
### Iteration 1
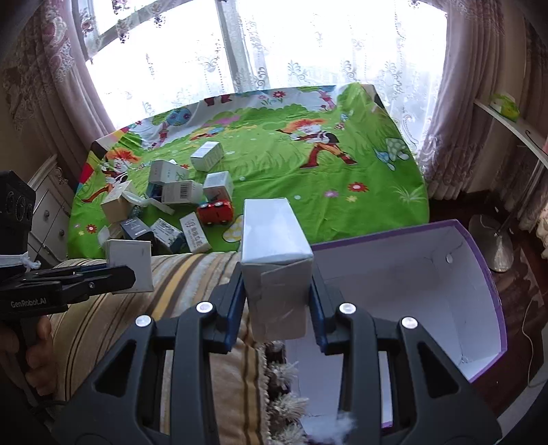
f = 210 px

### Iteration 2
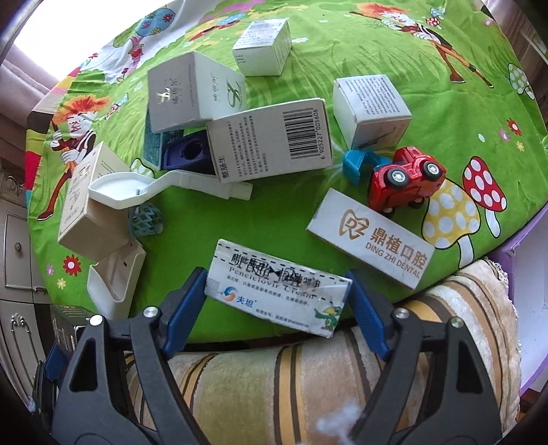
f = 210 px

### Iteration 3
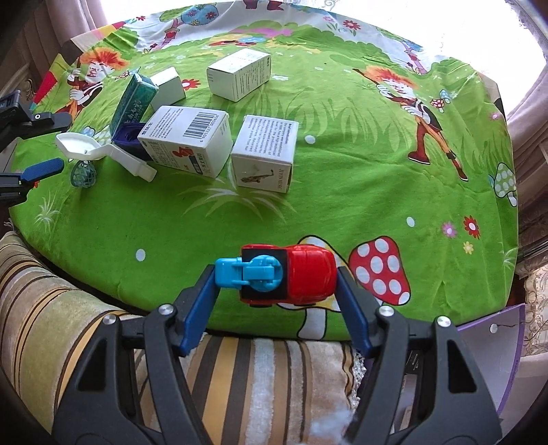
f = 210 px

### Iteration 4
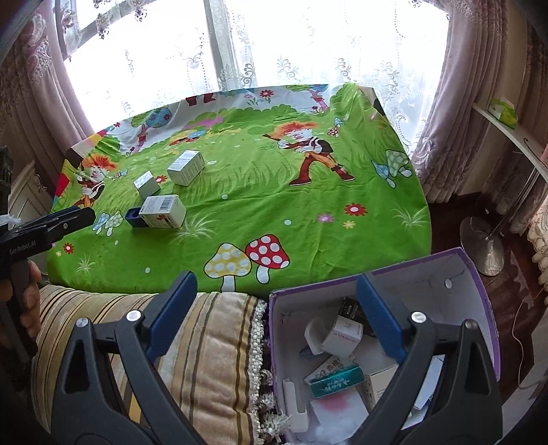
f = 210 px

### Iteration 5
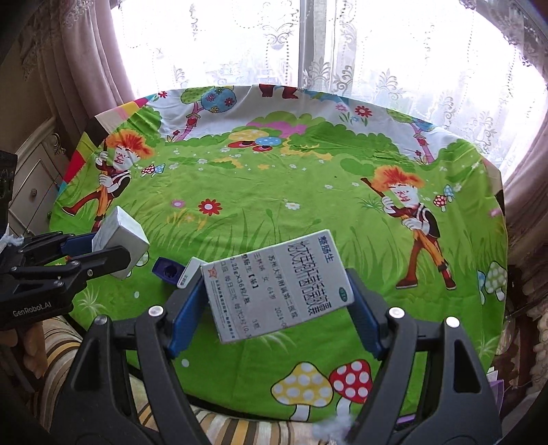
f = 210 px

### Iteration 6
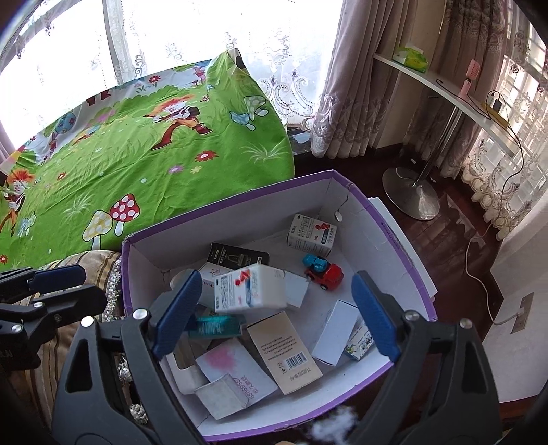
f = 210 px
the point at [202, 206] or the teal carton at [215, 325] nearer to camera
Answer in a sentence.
I'd say the teal carton at [215, 325].
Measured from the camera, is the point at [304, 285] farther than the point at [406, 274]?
Yes
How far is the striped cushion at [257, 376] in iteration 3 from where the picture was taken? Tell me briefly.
Roughly 8.2cm.
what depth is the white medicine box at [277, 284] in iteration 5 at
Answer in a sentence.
It's 9.1cm away.
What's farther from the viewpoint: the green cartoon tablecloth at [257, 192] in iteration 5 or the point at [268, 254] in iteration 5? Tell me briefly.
Looks like the green cartoon tablecloth at [257, 192] in iteration 5.
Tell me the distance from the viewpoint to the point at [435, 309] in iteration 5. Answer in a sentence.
I'd estimate 20.2cm.
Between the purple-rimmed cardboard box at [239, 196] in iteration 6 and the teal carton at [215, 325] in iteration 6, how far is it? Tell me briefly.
Roughly 15.6cm.
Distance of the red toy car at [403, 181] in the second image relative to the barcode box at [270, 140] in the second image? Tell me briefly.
Roughly 7.6cm in a straight line.
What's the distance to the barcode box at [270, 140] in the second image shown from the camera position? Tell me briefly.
Depth: 10.9cm.
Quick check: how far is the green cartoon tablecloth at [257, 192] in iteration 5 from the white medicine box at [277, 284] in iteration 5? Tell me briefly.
Close to 25.4cm.
